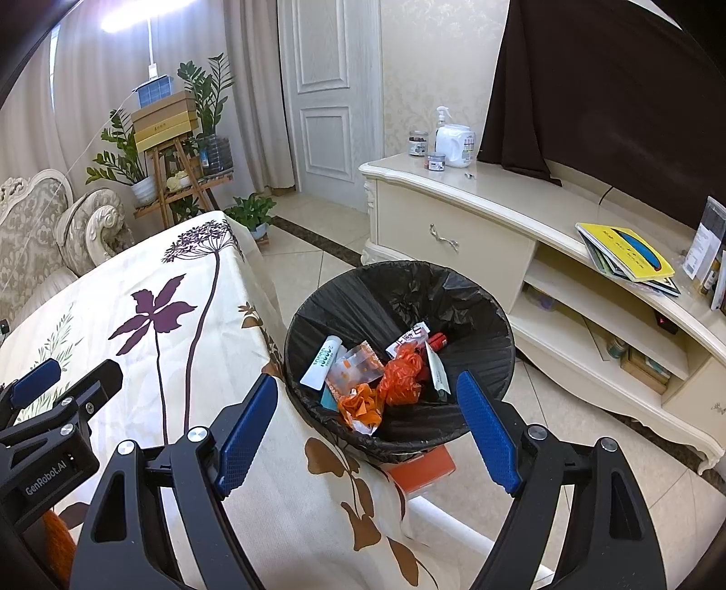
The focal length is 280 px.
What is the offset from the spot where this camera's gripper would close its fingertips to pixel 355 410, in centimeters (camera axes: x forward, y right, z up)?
(16.0, -1.3, -7.8)

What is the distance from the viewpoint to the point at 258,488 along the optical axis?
132 millimetres

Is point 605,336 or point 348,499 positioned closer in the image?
point 348,499

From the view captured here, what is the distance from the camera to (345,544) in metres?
0.112

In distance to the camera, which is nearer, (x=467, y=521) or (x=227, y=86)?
(x=467, y=521)

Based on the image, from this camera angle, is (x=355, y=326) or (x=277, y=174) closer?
(x=355, y=326)

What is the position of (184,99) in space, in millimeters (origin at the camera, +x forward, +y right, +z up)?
(741, -776, 876)

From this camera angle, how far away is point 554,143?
2.346ft

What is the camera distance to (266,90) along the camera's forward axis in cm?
149.2

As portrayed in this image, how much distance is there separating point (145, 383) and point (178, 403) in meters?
0.051

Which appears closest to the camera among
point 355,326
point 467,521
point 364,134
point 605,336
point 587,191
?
point 355,326

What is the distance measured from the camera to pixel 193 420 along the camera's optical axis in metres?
0.160

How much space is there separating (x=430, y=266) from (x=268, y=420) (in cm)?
33.8

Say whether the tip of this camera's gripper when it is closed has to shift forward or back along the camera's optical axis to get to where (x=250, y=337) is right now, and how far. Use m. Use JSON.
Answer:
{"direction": "forward", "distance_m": 0.088}

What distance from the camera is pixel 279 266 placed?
1.373 meters

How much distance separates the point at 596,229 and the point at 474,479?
2.418ft

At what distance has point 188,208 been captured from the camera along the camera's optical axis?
46.05 inches

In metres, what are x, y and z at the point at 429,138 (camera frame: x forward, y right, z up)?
(1.049, 0.277, 0.736)

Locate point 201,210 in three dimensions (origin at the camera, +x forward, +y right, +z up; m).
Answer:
(1.165, -0.830, 0.478)

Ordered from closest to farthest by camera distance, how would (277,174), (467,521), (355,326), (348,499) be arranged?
1. (348,499)
2. (355,326)
3. (467,521)
4. (277,174)

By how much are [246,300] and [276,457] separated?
157 millimetres

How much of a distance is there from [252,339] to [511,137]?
1123 millimetres

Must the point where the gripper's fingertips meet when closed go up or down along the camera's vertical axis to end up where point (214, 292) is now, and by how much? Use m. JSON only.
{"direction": "up", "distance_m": 0.050}

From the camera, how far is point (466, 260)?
2.782 feet

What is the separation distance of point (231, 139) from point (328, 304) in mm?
1902

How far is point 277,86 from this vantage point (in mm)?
1511

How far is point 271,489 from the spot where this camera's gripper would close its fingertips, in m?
0.093
